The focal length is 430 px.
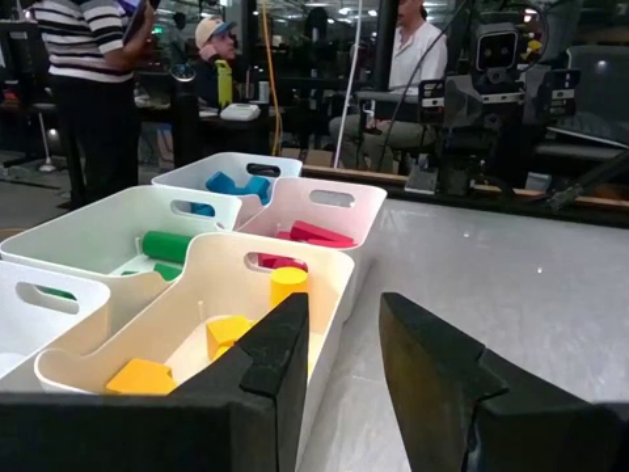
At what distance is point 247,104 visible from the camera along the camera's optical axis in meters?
2.299

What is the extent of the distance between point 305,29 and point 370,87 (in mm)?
2236

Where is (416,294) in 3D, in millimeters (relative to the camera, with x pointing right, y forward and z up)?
(106, 451, -61)

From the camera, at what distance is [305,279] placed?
13.23 inches

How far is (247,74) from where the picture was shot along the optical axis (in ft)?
8.494

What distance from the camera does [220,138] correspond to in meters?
2.091

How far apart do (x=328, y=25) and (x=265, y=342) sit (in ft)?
10.963

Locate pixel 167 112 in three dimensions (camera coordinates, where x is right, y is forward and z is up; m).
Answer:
(-0.714, 2.021, 0.599)

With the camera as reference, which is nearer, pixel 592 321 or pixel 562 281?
pixel 592 321

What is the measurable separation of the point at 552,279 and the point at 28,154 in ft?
15.120

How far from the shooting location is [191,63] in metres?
2.003

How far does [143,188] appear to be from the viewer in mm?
475

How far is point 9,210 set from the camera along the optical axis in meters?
2.921

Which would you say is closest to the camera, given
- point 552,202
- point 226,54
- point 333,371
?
point 333,371

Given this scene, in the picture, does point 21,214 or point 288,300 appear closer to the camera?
point 288,300

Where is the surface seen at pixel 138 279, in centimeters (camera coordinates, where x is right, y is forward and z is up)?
(-12.6, 29.5, -3.1)

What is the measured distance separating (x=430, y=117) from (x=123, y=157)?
1.416 m

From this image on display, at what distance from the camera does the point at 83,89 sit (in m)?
1.463

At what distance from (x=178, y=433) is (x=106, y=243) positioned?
0.456 meters

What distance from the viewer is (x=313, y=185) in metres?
0.538

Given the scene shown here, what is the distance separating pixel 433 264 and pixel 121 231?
36.3cm

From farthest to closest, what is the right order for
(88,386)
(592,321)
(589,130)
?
(589,130)
(592,321)
(88,386)
